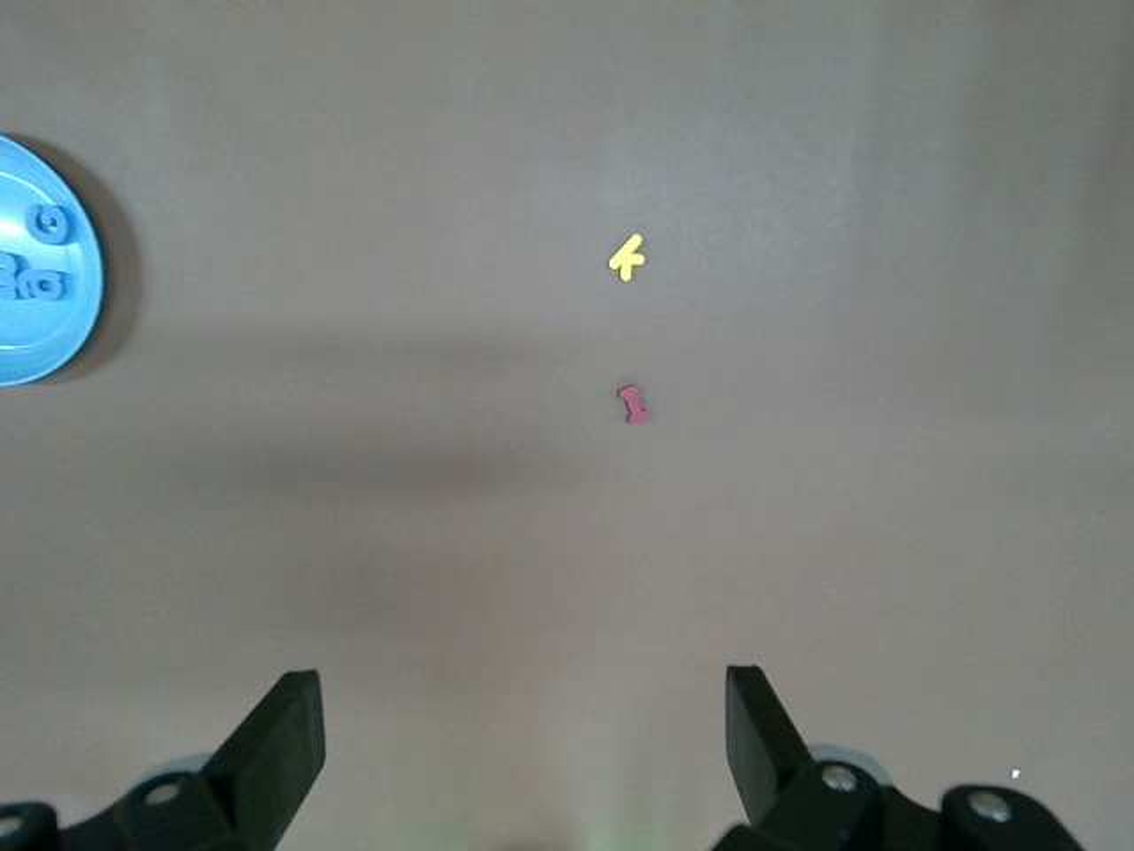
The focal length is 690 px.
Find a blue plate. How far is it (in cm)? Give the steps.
Location: (48, 243)
Opposite edges: (51, 171), (51, 371)
Apparent span = 371 - 171 = 200 px
Physical span ≈ 15.6 cm
Distance = focal length · physical span / apparent span = 690 · 15.6 / 200 = 53.8 cm
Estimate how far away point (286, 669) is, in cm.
63.5
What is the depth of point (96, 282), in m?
0.541
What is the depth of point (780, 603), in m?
0.616
